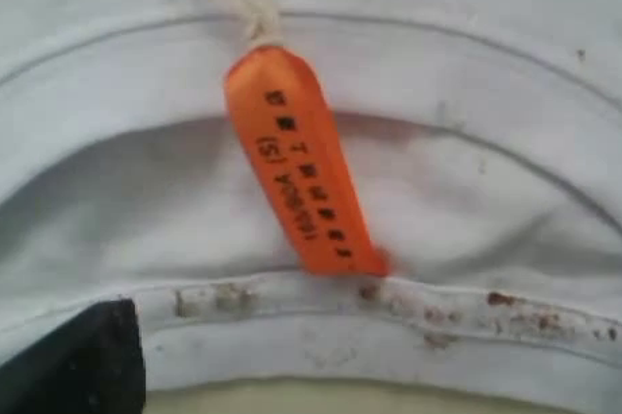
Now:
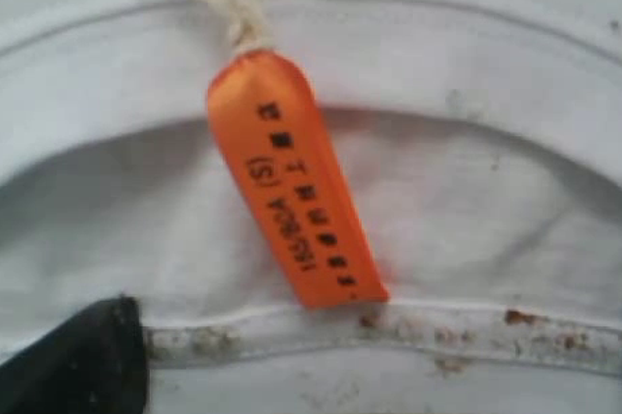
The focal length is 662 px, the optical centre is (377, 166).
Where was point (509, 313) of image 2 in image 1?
[491, 295]
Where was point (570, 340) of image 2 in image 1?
[544, 320]
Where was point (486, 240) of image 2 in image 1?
[467, 232]
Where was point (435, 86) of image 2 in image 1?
[426, 97]
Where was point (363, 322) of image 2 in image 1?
[362, 294]
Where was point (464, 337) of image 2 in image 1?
[451, 317]
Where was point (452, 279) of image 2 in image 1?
[437, 265]
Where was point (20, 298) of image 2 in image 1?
[68, 263]
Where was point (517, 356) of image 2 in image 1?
[497, 334]
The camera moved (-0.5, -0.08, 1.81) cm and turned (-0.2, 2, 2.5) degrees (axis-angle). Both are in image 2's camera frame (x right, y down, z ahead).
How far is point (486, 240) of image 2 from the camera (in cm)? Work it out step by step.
Match in image 1: (467, 232)
Lens distortion: small
Without the rotation = (467, 232) rotated by (0.2, -2, -2.5) degrees = (446, 226)
Shift in x = 446 - 486 = -40 px
Pixels from centre = 446 - 377 = 69 px
Depth = (focal length * move right - pixels from centre * move ahead) / shift = (662 * (-0.5) - 69 * 1.81) / (-40) = (-331 - 124.89) / (-40) = -455.89 / (-40) = 11.4 cm
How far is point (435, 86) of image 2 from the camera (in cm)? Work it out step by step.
Match in image 1: (426, 97)
Lens distortion: small
Without the rotation = (426, 97) rotated by (0.2, -2, -2.5) degrees = (400, 93)
Shift in x = 400 - 435 = -35 px
Pixels from centre = 400 - 377 = 23 px
Depth = (focal length * move right - pixels from centre * move ahead) / shift = (662 * (-0.5) - 23 * 1.81) / (-35) = (-331 - 41.63) / (-35) = -372.63 / (-35) = 10.6 cm
